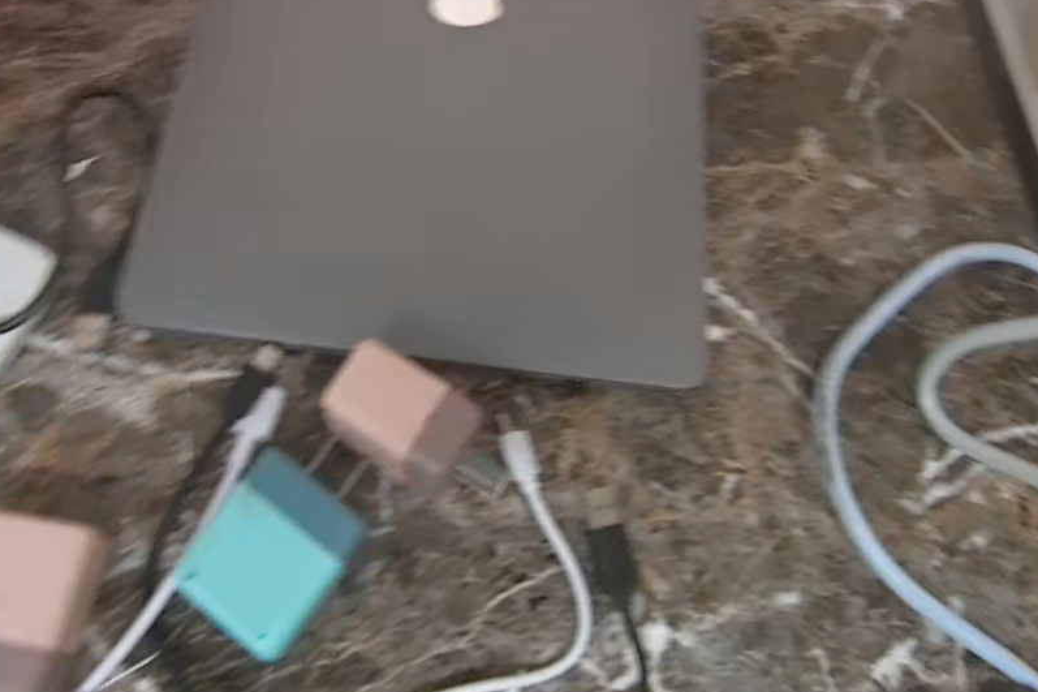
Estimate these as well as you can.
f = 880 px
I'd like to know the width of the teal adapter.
Roughly 4.0 cm
